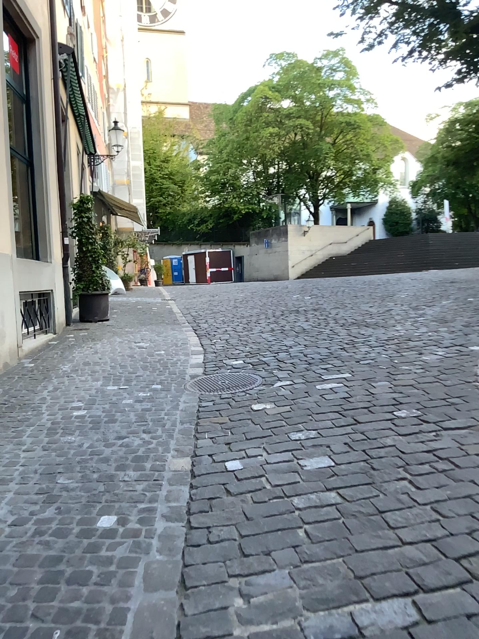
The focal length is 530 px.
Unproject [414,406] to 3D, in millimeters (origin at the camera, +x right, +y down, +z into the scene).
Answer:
(1272, 683, 3848)

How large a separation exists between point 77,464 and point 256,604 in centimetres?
158

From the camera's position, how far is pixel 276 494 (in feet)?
8.71

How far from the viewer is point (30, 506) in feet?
8.50

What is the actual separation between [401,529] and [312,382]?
95.7 inches

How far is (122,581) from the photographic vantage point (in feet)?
6.57

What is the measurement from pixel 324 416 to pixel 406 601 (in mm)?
1948

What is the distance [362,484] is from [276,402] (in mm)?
1522

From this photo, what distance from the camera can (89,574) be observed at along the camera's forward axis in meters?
2.05

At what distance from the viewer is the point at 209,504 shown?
2.58 metres

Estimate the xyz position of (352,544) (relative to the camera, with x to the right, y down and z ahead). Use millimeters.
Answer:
(466, 953, 2188)

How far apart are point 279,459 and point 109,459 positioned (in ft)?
3.28

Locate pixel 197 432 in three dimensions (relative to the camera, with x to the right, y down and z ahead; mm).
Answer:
(-281, 809, 3604)

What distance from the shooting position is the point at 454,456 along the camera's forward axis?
2984 mm

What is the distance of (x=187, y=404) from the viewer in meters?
4.21

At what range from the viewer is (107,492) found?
8.94ft

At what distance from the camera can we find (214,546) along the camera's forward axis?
2.22 metres
